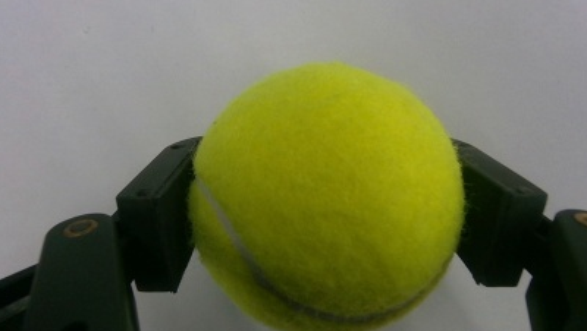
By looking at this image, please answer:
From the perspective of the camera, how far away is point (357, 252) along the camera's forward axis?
62 millimetres

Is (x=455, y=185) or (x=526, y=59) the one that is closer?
(x=455, y=185)

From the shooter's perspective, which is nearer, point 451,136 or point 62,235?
point 62,235

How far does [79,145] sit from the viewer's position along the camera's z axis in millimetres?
135

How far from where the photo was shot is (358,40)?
0.133 meters

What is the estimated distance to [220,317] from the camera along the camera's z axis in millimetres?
129

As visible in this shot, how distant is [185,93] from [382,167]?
0.326 ft

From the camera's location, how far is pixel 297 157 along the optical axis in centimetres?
6.5

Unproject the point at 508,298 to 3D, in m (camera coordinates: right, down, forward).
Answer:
(0.085, 0.053, 0.126)

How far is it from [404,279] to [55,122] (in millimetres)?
149

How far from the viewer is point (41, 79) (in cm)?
13.7

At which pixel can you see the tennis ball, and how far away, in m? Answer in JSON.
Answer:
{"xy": [327, 198], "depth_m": 0.062}

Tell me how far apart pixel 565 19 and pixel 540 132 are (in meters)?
0.048

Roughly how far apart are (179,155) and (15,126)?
10.0cm

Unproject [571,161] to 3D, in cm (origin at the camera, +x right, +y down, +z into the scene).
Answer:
(11.2, -0.1, 12.7)

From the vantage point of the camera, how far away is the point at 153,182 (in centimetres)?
7.6

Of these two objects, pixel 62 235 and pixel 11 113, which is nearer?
pixel 62 235

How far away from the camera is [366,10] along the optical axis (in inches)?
5.24
